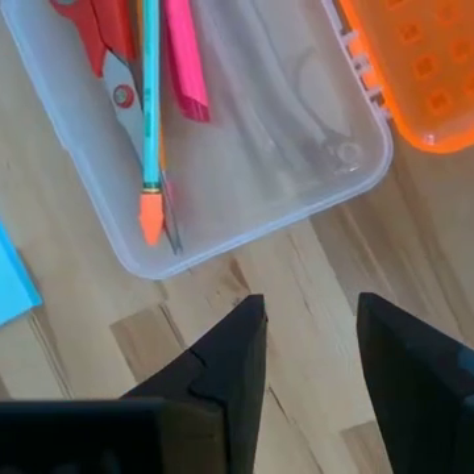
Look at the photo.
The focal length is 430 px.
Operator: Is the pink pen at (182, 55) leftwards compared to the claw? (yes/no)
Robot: Yes.
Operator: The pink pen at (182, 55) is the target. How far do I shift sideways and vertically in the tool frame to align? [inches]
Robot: It's 2.2 in left and 2.6 in up.
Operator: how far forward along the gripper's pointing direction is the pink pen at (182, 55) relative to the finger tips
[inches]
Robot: 4.8 in more.
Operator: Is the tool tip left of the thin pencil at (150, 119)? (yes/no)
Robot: No.
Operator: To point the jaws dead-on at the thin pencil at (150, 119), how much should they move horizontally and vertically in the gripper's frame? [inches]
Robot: Move 2.8 in left and 1.5 in up.
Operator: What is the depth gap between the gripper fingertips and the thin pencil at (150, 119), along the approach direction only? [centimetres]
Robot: 11.4 cm more.
